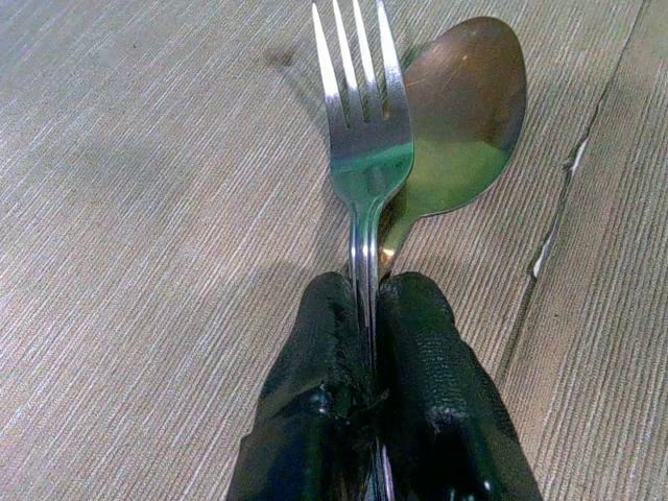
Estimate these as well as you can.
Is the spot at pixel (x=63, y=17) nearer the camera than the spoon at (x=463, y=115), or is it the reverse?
spoon at (x=463, y=115)

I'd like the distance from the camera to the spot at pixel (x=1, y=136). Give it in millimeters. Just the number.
160

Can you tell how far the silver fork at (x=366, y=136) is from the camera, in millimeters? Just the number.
116

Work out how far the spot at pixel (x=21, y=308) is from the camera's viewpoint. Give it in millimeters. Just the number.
131

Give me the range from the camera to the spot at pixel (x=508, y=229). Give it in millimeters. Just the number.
122

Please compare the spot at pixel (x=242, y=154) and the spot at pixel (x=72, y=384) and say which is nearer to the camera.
spot at pixel (x=72, y=384)

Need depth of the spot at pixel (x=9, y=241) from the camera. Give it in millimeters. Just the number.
141

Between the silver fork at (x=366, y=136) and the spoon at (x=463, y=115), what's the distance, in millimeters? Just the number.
29

